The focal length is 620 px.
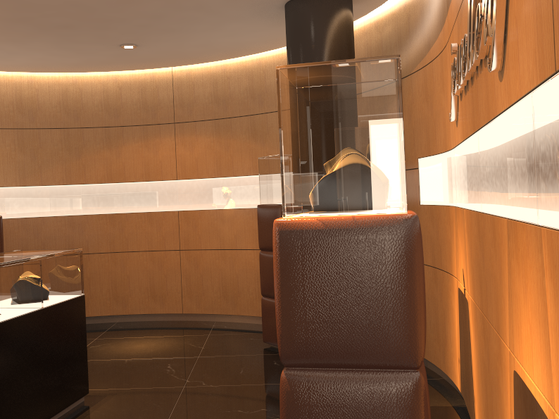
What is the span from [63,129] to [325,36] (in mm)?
4231

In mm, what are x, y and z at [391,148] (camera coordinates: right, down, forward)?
(352, -192, 1989)

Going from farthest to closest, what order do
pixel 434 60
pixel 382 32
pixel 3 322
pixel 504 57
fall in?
pixel 382 32, pixel 434 60, pixel 3 322, pixel 504 57

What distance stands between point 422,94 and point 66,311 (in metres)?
3.37

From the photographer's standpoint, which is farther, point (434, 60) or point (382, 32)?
point (382, 32)

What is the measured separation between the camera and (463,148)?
12.4ft

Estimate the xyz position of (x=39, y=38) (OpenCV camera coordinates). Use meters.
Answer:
(-2.47, -1.76, 6.28)

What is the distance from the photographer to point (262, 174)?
6.57 m

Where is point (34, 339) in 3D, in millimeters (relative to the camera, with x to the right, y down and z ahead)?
(-1695, 903, 4272)

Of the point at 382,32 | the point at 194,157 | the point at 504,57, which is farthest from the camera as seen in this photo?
the point at 194,157

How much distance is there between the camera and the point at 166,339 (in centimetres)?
715

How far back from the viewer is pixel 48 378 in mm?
4436

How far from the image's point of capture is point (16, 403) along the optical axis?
13.3 feet

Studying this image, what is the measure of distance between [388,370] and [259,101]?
5942 millimetres

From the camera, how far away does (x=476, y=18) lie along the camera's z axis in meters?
2.65

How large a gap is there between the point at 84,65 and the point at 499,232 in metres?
6.28

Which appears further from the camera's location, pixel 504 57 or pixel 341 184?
pixel 504 57

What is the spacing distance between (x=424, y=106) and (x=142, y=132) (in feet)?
13.7

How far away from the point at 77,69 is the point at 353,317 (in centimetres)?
681

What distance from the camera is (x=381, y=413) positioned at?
198cm

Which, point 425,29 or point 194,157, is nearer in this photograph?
point 425,29

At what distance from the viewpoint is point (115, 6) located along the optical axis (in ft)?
17.7

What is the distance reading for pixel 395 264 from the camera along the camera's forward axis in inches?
77.0
